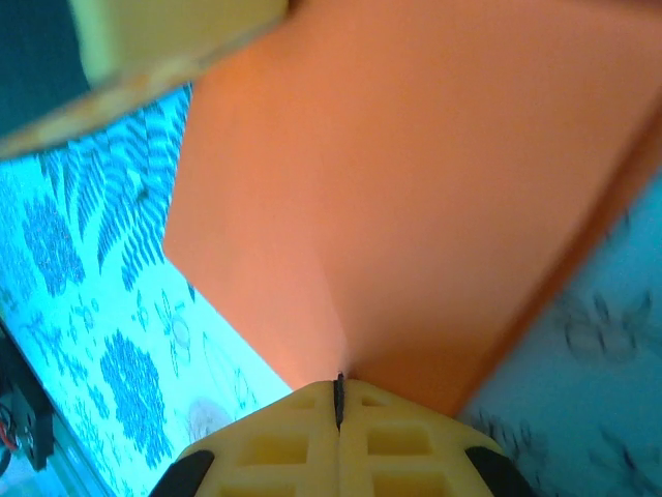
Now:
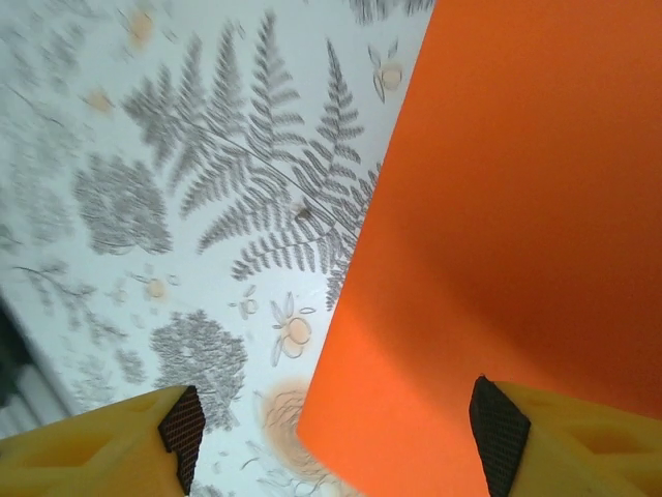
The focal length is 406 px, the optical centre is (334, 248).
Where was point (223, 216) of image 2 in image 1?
[102, 226]
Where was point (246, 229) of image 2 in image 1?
[118, 233]
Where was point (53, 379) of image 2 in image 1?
[66, 424]
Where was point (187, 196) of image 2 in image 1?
[78, 215]
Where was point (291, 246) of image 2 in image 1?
[148, 237]
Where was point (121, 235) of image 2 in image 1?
[58, 273]
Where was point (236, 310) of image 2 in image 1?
[137, 322]
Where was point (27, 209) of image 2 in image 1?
[11, 270]
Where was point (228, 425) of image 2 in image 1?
[168, 450]
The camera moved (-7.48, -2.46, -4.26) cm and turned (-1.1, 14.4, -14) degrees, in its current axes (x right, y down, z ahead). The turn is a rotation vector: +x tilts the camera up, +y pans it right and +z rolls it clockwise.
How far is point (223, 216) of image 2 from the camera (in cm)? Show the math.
Same point in image 1: (102, 226)
Lens distortion: small
With the camera's turn undone = (102, 226) rotated by (1.1, -14.4, 14) degrees = (-43, 132)
Parallax in x = -43 − 223 = -266 px
Pixels from centre = -43 − 334 = -377 px
Depth = (focal length × move right − pixels from centre × move ahead) ÷ parallax = (406 × (-7.48) − (-377) × (-4.26)) ÷ (-266) = (-3036.88 − 1606.02) ÷ (-266) = -4642.9 ÷ (-266) = 17.5 cm
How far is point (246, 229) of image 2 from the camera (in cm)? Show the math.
Same point in image 1: (118, 233)
Lens distortion: small
With the camera's turn undone = (118, 233) rotated by (1.1, -14.4, 14) degrees = (-22, 146)
Parallax in x = -22 − 246 = -268 px
Pixels from centre = -22 − 334 = -356 px
Depth = (focal length × move right − pixels from centre × move ahead) ÷ parallax = (406 × (-7.48) − (-356) × (-4.26)) ÷ (-268) = (-3036.88 − 1516.56) ÷ (-268) = -4553.44 ÷ (-268) = 17.0 cm
